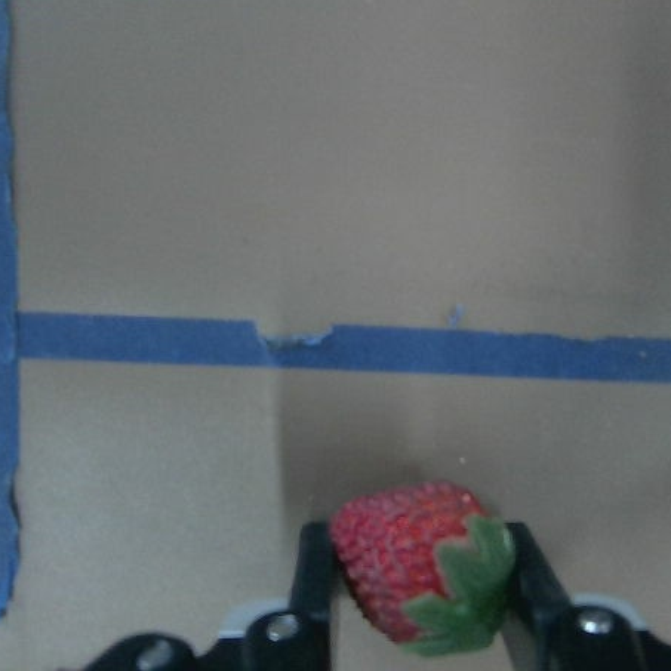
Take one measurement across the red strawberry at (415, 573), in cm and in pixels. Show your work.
Real span ≈ 3.4 cm
Opposite edges: (351, 590), (513, 549)
Span in the image = √((513 - 351)² + (590 - 549)²) = 167 px
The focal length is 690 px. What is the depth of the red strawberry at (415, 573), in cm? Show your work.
Distance = focal length × real span / span in the image = 690 × 3.4 / 167 = 14.0 cm
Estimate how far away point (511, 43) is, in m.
0.143
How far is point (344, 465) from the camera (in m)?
0.155
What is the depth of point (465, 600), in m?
0.132
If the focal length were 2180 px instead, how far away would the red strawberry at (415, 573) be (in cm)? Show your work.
Distance = focal length × real span / span in the image = 2180 × 3.4 / 167 = 44.4 cm
